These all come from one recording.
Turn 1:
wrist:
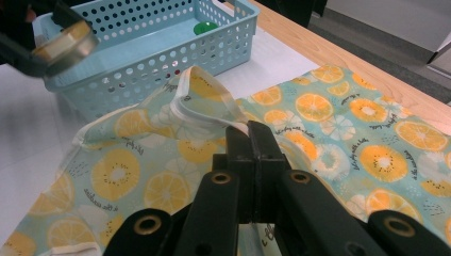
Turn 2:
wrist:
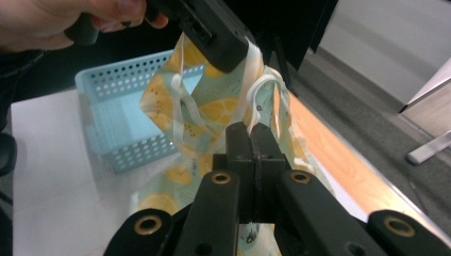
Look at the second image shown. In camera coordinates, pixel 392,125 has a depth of 142 cm.
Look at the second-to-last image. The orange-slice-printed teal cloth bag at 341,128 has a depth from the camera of 29 cm.
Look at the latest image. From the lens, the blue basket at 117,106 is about 50 cm away.
